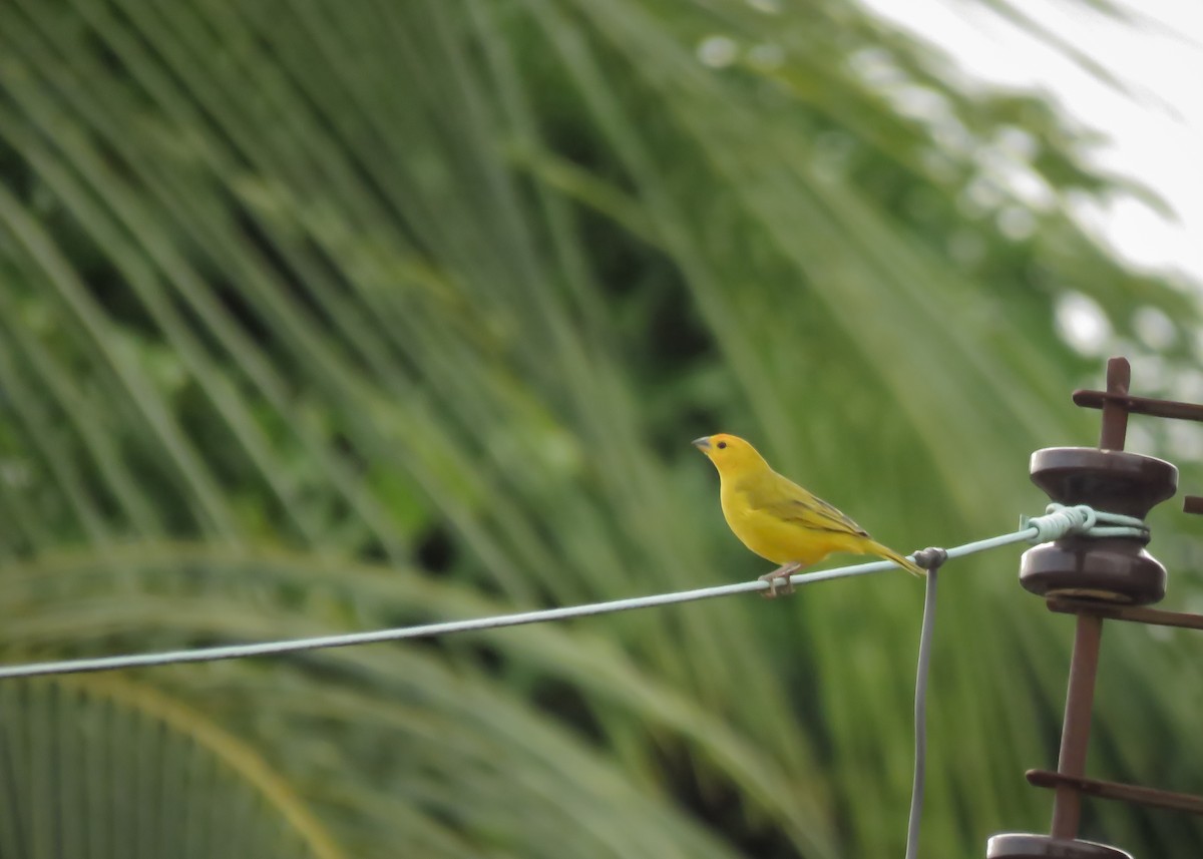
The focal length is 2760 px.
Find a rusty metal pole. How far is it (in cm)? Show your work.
Location: (1077, 723)
Edge pixels: (1063, 836), (1091, 614)
Span in the image = √((1091 - 1063)² + (836 - 614)²) = 224 px
Physical span ≈ 10.5 cm
Distance from the camera = focal length · physical span / span in the image = 2760 · 10.5 / 224 = 129.4 cm
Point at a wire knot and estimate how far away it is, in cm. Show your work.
Location: (1082, 523)
Edge pixels: (1019, 521), (1148, 526)
Span in the image = √((1148 - 1019)² + (526 - 521)²) = 129 px
Physical span ≈ 6.1 cm
Distance from the camera = focal length · physical span / span in the image = 2760 · 6.1 / 129 = 130.5 cm
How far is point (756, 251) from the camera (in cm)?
155.4
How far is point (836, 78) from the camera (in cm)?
142.8
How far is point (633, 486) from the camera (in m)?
1.383
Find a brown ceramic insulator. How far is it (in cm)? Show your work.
Location: (1094, 553)
Edge pixels: (1090, 598), (1108, 450)
Span in the image = √((1108 - 1090)² + (598 - 450)²) = 149 px
Physical span ≈ 7.1 cm
Distance from the camera = focal length · physical span / span in the image = 2760 · 7.1 / 149 = 131.5 cm
